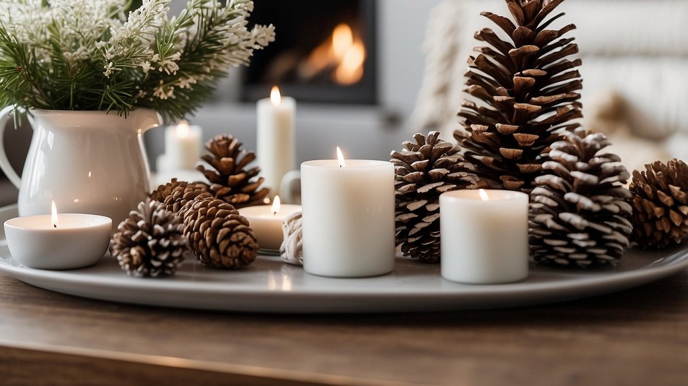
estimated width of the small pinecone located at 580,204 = 8 cm
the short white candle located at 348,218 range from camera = 101 cm
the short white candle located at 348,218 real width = 7 cm
